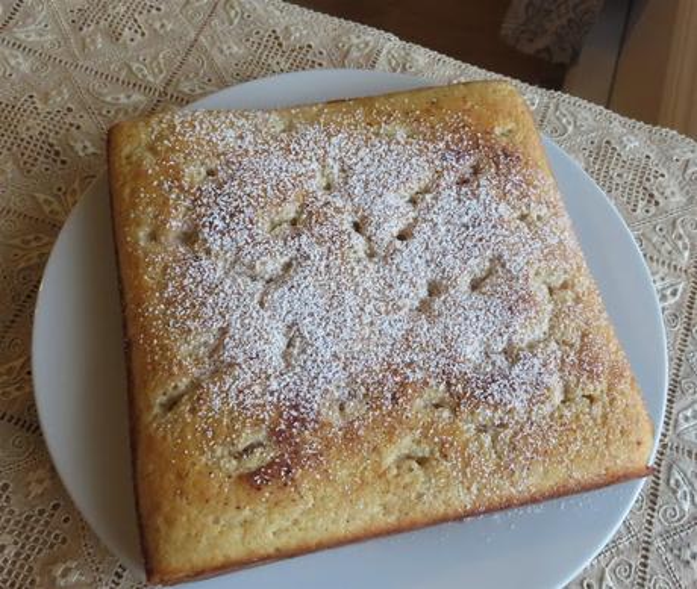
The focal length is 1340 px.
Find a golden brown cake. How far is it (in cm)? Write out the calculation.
Position in the image: (355, 327)
Edges: (128, 318), (614, 336)
Size in the image = √((614 - 128)² + (336 - 318)²) = 486 px
Physical size ≈ 20.5 cm
Depth = focal length · physical size / size in the image = 1340 · 20.5 / 486 = 56.5 cm
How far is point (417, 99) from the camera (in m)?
0.63
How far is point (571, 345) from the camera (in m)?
0.57
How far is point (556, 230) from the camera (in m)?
0.59
